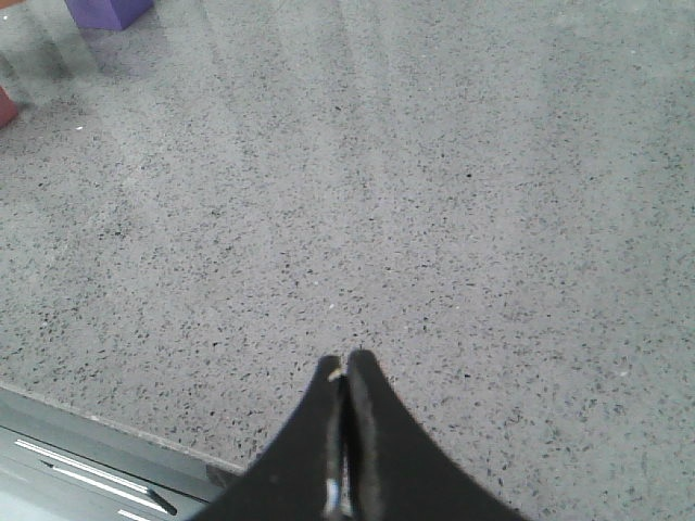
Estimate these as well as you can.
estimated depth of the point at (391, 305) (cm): 29
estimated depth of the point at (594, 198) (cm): 32
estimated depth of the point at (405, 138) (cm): 38
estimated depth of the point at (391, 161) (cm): 37
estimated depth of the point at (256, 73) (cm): 47
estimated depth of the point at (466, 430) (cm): 24
